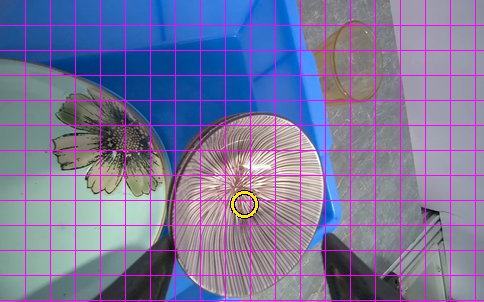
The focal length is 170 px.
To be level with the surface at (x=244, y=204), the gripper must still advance 5.6 centimeters.
